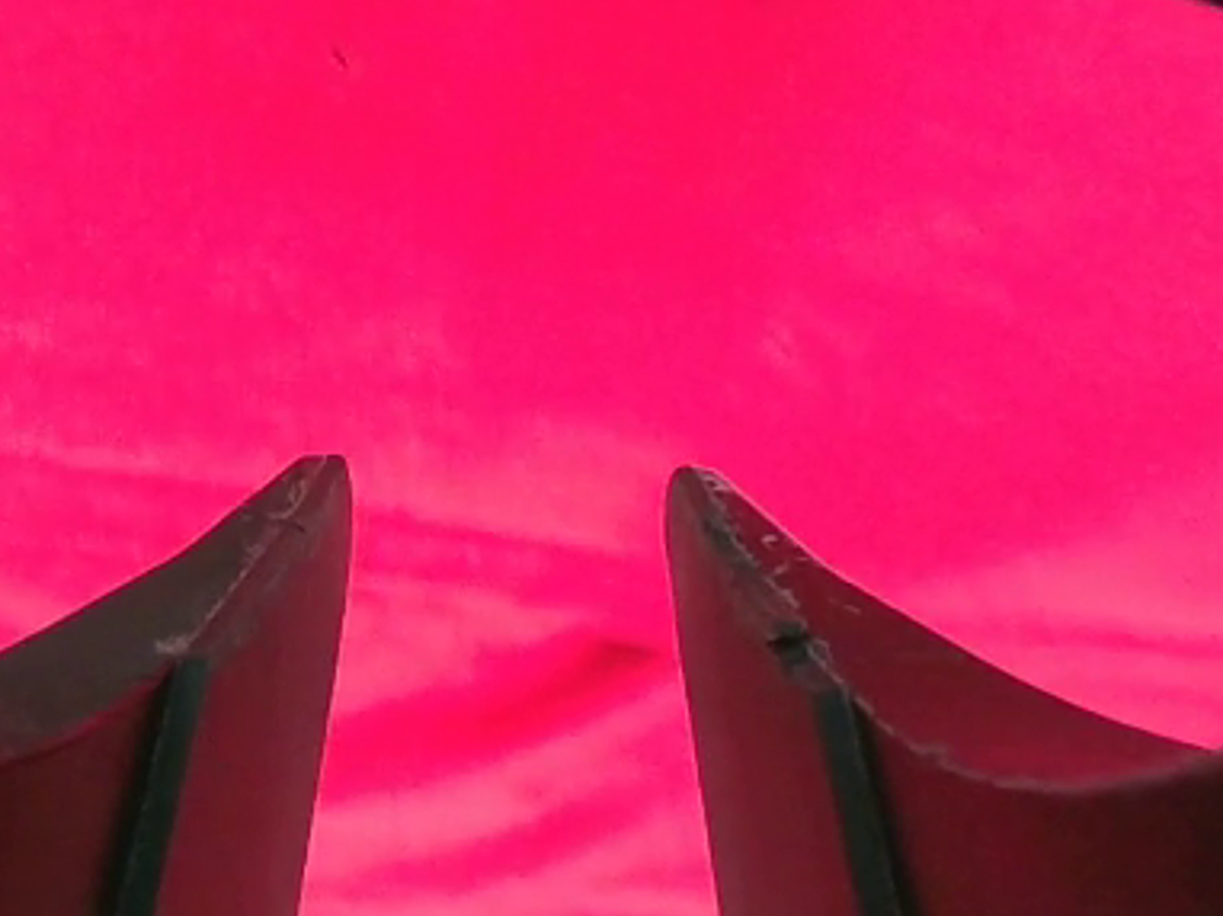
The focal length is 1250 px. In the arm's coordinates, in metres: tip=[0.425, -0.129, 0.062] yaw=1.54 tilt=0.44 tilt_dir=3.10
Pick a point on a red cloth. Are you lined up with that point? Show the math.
Red cloth: at (174, 104)
Spot straight below the gripper: (509, 332)
Error right in the picture ≈ -0.049 m
Error up in the picture ≈ 0.036 m
Picture right, in the arm's axes = (cos(yaw), sin(yaw)) = (cos(1.54), sin(1.54)) = (0.031, 1.000)
Picture up, in the arm's axes = (-sin(yaw), cos(yaw)) = (-1.000, 0.031)
Move = error right * picture right + error up * picture up = -0.049 * (0.031, 1.000) + 0.036 * (-1.000, 0.031) = (-0.038, -0.048) m
Target = tip + move = (0.425, -0.129) + (-0.038, -0.048) = (0.387, -0.177) m
Length of the move = sqrt((-0.038)^2 + (-0.048)^2) = 0.061 m
Lined up (within 0.02 m)? 0.061 >= 0.02, so no
